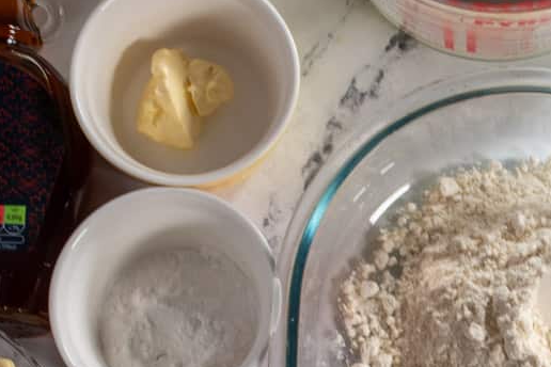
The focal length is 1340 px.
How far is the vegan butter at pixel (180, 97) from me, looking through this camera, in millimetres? 590 mm
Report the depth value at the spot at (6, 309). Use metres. 0.585 m
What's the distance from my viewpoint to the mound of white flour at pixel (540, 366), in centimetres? 53.6 cm
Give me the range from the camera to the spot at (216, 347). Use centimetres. 57.8 cm
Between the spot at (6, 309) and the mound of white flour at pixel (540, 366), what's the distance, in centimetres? 23.5 cm
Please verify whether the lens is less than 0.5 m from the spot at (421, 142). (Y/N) N
